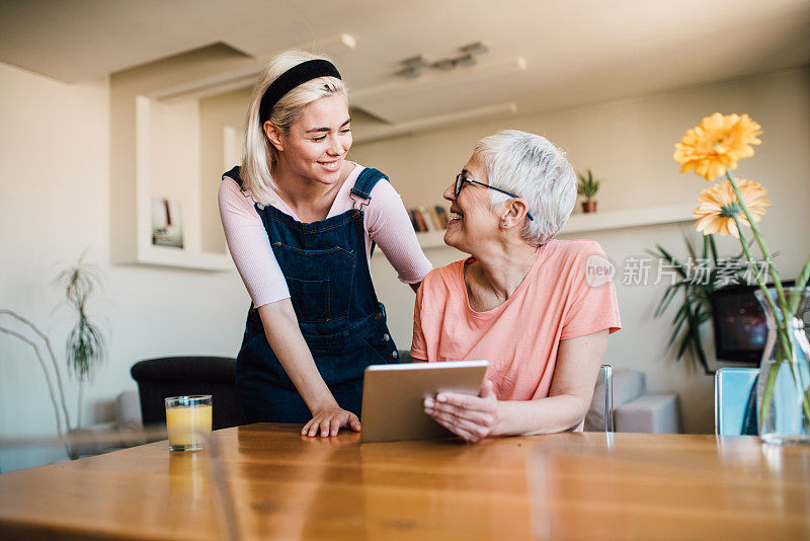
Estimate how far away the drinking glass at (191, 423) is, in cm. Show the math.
Edges: (188, 395), (188, 451)
Real size ~ 10.4 cm
Size in the image = 451 - 395 = 56 px
Focal length ~ 660 px
Distance from the camera = focal length * real size / size in the image = 660 * 10.4 / 56 = 122.6 cm
